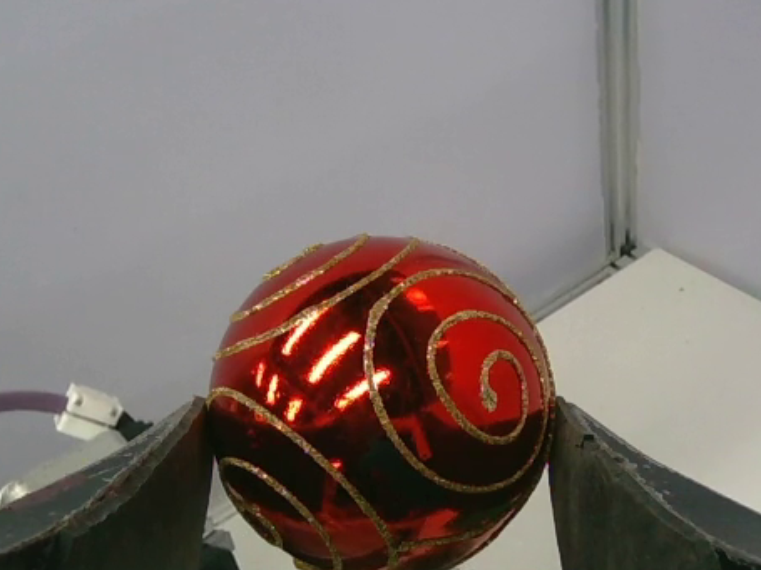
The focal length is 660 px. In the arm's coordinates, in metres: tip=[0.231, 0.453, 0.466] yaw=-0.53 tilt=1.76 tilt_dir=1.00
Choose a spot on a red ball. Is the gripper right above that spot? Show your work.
Red ball: at (380, 408)
Spot straight below the gripper: (386, 418)
Offset right in the picture ≈ 0.005 m
Offset up in the picture ≈ -0.023 m
Picture right, in the arm's axes = (cos(yaw), sin(yaw)) = (cos(-0.53), sin(-0.53)) = (0.863, -0.506)
Picture up, in the arm's axes = (-sin(yaw), cos(yaw)) = (0.506, 0.863)
Move = offset right × picture right + offset up × picture up = 0.005 × (0.863, -0.506) + (-0.023) × (0.506, 0.863) = (-0.007, -0.022) m
New position = tip + move = (0.231, 0.453) + (-0.007, -0.022) = (0.224, 0.431) m
Distance to move = √((-0.007)² + (-0.022)²) = 0.023 m
Lined up (within 0.02 m)? 0.023 ≥ 0.02, so no
